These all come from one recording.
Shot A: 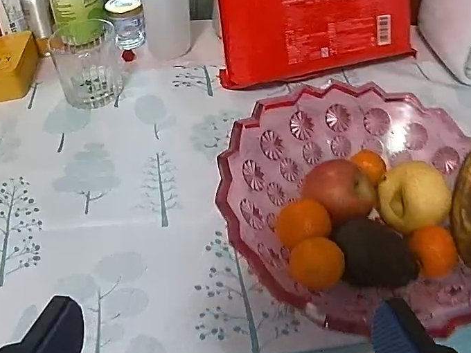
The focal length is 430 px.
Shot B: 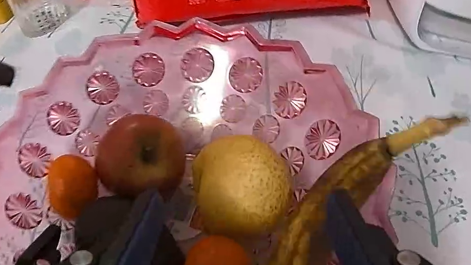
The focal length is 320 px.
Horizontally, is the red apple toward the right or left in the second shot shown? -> Left
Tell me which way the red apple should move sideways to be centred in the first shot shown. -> Left
